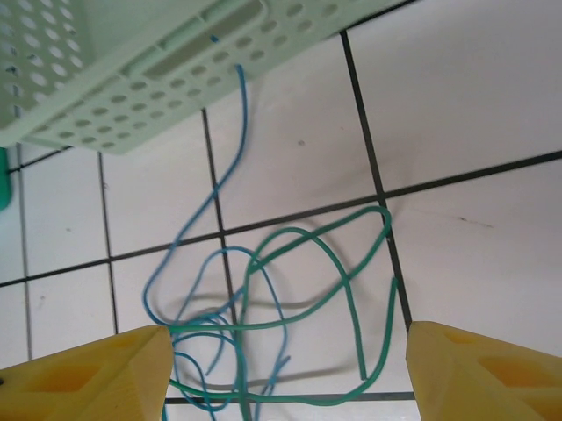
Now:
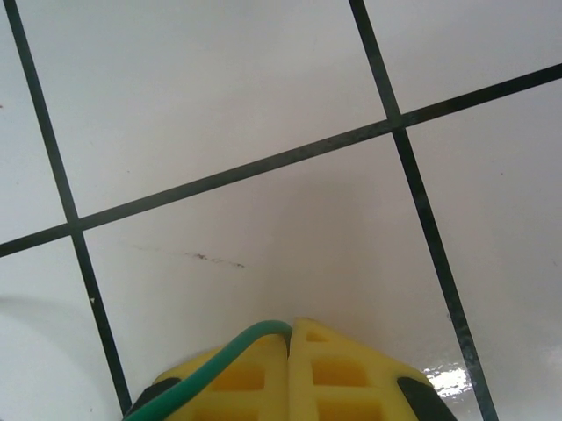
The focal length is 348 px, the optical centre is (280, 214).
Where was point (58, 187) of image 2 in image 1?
[372, 173]
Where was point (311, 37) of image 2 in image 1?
[552, 86]
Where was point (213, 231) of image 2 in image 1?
[472, 204]
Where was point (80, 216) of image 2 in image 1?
[384, 190]
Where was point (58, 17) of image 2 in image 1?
[380, 78]
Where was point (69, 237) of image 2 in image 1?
[377, 202]
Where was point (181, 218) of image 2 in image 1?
[450, 195]
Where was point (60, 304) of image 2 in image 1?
[367, 240]
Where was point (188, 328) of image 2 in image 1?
[450, 261]
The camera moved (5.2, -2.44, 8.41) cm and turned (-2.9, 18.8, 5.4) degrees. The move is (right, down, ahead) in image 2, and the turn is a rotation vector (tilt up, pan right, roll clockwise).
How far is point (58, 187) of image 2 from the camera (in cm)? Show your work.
Match in image 1: (372, 173)
Lens distortion: small
With the camera's turn undone = (372, 173) rotated by (2.9, -18.8, -5.4) degrees = (251, 153)
Shift in x = 251 - 58 = 193 px
Pixels from centre = 251 - 280 = -29 px
Depth = (focal length · move right - pixels from centre · move ahead) / shift = (348 · 5.2 - (-29) · 8.41) / 193 = (1809.6 - (-243.89)) / 193 = 2053.49 / 193 = 10.6 cm
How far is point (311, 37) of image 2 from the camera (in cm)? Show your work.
Match in image 1: (552, 86)
Lens distortion: small
With the camera's turn undone = (552, 86) rotated by (2.9, -18.8, -5.4) degrees = (393, 72)
Shift in x = 393 - 311 = 82 px
Pixels from centre = 393 - 280 = 113 px
Depth = (focal length · move right - pixels from centre · move ahead) / shift = (348 · 5.2 - 113 · 8.41) / 82 = (1809.6 - 950.33) / 82 = 859.27 / 82 = 10.5 cm
